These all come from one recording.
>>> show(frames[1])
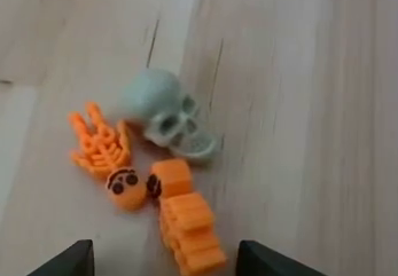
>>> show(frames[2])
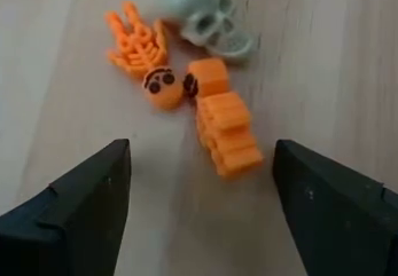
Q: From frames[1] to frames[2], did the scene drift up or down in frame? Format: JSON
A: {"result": "up"}
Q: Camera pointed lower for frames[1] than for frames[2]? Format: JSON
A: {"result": "no"}
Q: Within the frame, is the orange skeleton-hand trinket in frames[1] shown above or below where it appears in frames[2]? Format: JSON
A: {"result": "below"}
